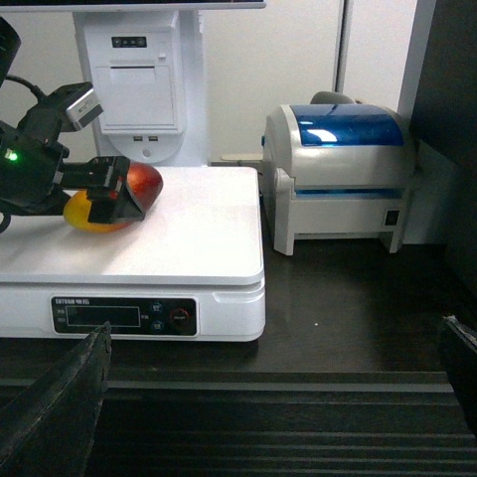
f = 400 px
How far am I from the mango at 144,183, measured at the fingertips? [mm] I estimate 347 mm.
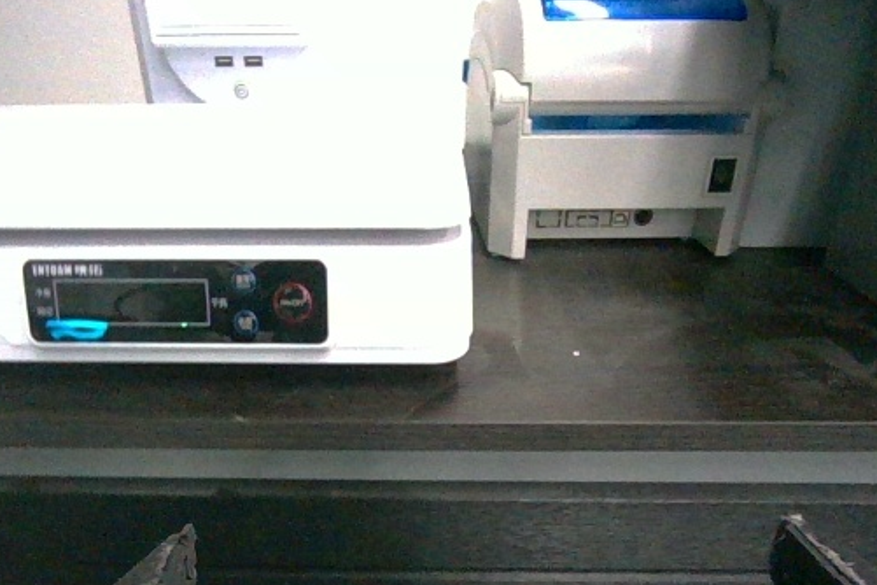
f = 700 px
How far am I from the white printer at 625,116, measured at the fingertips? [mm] I estimate 418 mm.
